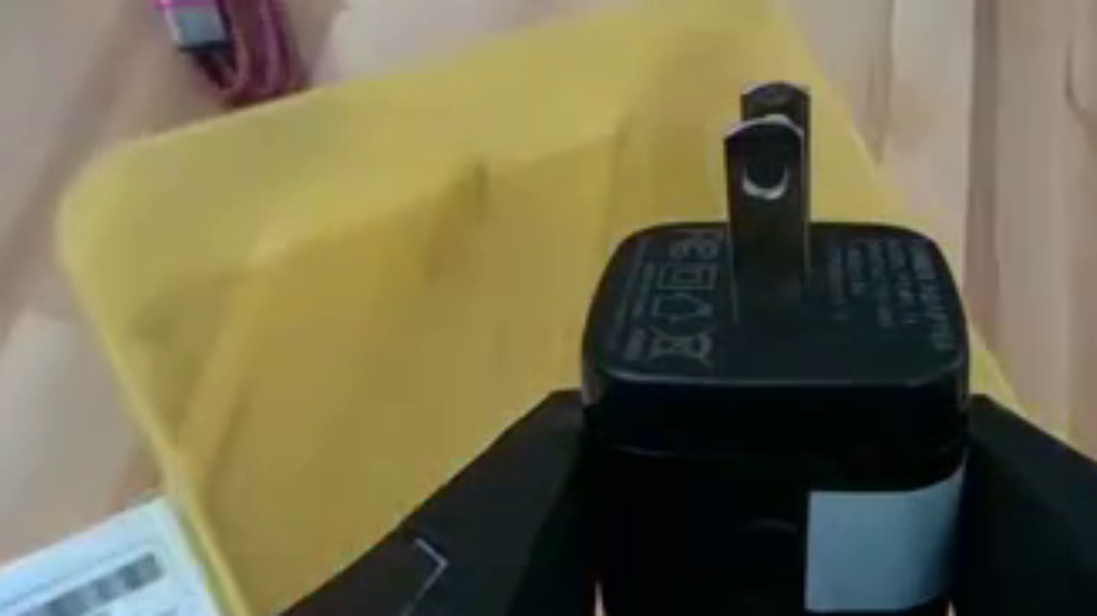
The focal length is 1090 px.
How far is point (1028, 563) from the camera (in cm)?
8.0
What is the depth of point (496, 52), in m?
0.264
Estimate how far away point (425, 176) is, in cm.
30.3
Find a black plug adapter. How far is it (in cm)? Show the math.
Position in the image: (772, 476)
Opposite edges: (584, 404), (968, 416)
Size in the image = sqrt((968 - 584)^2 + (416 - 404)^2) = 384 px
True size: about 3.1 cm
Distance from the camera = focal length * true size / size in the image = 1090 * 3.1 / 384 = 8.8 cm
